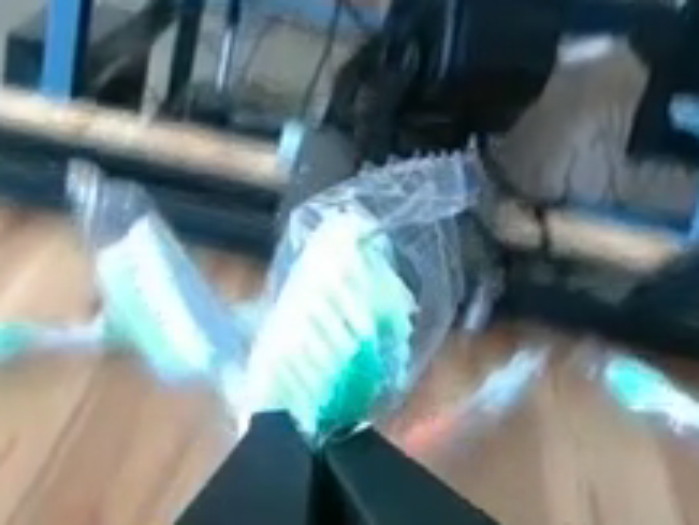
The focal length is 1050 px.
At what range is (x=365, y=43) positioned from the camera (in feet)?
1.80

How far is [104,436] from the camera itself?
413 mm

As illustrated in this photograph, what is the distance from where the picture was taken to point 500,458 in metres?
0.46

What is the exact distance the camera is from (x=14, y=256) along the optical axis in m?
0.53

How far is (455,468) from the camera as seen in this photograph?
447 millimetres

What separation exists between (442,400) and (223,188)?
0.680 feet

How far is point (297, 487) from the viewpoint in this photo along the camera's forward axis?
8.6cm

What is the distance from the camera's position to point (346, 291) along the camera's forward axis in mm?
109

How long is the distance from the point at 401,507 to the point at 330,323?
2.7cm

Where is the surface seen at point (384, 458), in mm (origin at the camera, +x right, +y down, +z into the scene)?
(3, 18, 94)

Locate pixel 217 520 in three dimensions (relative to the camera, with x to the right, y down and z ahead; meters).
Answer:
(-0.010, 0.020, 0.078)

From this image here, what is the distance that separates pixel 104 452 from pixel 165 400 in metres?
0.05

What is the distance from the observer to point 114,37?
1838 mm

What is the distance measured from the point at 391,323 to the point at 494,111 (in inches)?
17.29

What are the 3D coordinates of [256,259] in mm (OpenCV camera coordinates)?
(-53, -1, 579)

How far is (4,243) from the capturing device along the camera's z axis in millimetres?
538
